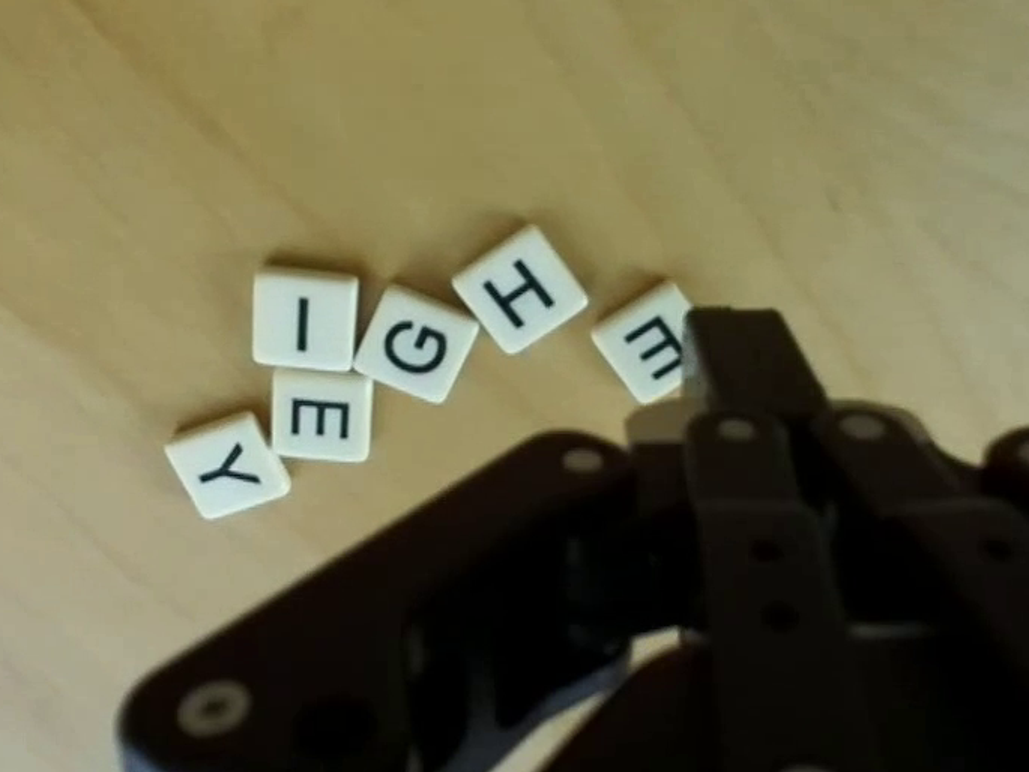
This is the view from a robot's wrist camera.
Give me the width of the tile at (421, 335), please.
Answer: 19 millimetres
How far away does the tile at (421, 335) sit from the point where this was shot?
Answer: 205 millimetres
